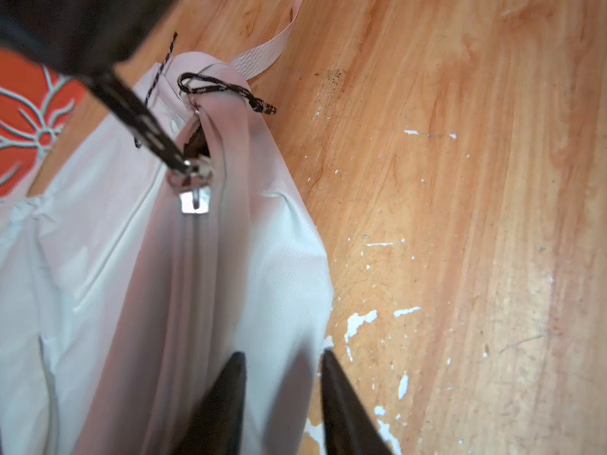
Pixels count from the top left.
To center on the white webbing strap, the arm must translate left.
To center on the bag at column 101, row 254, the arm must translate left.
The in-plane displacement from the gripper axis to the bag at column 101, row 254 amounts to 18 centimeters to the left and 6 centimeters down.
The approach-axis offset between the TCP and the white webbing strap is 31 centimeters.
